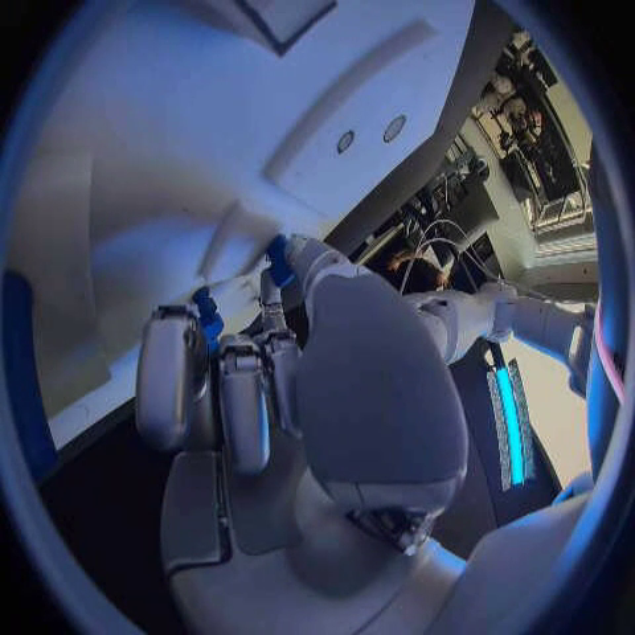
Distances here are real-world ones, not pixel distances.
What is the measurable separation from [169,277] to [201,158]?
0.06 metres

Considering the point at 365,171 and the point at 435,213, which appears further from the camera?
the point at 435,213

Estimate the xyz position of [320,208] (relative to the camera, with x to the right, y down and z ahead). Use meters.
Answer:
(0.007, -0.073, 0.139)

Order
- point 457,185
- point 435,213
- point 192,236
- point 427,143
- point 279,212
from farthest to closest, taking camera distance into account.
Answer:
point 457,185
point 435,213
point 427,143
point 279,212
point 192,236

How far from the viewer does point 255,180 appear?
3.11 inches

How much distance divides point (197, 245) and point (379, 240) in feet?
4.85

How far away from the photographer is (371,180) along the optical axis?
16.2 centimetres

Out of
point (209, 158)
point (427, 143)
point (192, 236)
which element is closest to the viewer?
point (209, 158)

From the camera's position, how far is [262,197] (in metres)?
0.09

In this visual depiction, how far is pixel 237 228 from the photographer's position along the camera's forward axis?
0.09 metres

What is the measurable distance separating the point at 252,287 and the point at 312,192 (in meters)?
0.12

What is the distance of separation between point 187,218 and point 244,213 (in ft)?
0.10

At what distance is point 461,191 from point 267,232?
138.6 centimetres

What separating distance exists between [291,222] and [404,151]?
0.14 m

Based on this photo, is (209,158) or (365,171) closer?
(209,158)

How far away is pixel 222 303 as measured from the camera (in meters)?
0.17

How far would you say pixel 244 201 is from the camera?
84mm

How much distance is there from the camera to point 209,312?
0.390 ft

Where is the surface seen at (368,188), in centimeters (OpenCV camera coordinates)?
(6.3, -11.7, 17.8)

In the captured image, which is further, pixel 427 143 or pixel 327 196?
pixel 427 143

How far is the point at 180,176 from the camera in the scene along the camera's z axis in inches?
1.90

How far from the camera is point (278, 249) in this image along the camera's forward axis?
0.426 feet

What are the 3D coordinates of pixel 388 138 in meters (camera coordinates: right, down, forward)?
(0.058, -0.110, 0.104)
